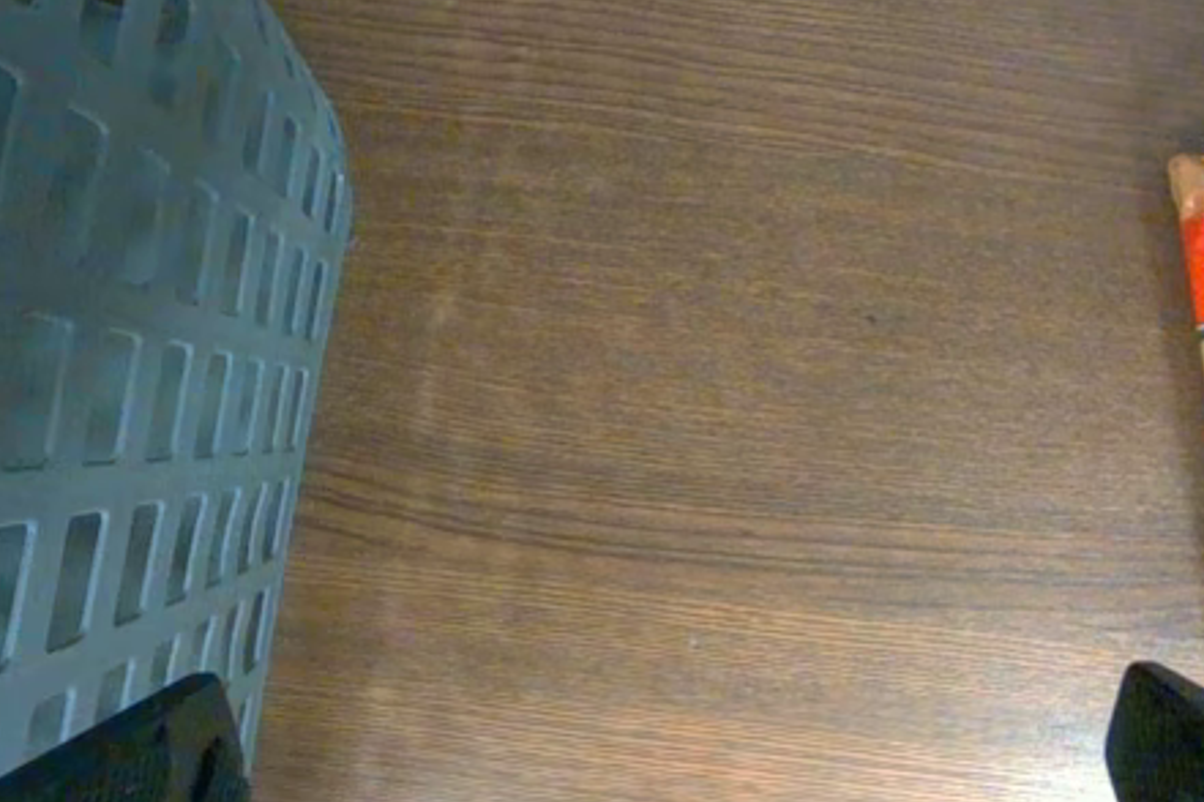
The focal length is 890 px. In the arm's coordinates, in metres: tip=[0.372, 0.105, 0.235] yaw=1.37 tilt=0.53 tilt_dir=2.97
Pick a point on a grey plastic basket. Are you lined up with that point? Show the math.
Grey plastic basket: at (50, 323)
Going straight down, the gripper lands at: (687, 540)
Offset right in the picture: about -0.125 m
Offset up in the picture: about 0.054 m
Picture right, in the arm's axes = (cos(yaw), sin(yaw)) = (cos(1.37), sin(1.37)) = (0.199, 0.980)
Picture up, in the arm's axes = (-sin(yaw), cos(yaw)) = (-0.980, 0.199)
Move = offset right * picture right + offset up * picture up = -0.125 * (0.199, 0.980) + 0.054 * (-0.980, 0.199) = (-0.078, -0.112) m
Target = tip + move = (0.372, 0.105) + (-0.078, -0.112) = (0.294, -0.007) m
Distance to move = sqrt((-0.078)^2 + (-0.112)^2) = 0.136 m
Lined up (within 0.02 m)? 0.136 >= 0.02, so no
